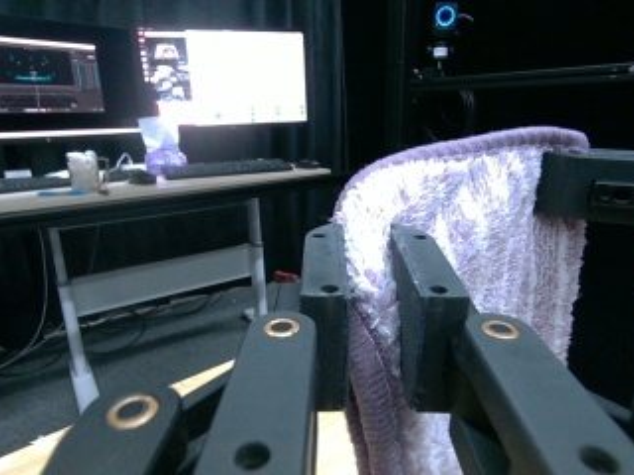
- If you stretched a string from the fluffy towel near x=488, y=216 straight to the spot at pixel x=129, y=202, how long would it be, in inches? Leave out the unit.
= 41.7
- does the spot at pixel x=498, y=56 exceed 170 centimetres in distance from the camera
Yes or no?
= No
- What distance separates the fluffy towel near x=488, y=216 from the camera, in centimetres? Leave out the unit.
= 16.1
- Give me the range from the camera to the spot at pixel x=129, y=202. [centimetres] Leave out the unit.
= 107.3
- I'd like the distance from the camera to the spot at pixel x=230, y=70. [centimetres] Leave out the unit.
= 167.4
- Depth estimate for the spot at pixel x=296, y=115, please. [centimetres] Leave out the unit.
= 183.2
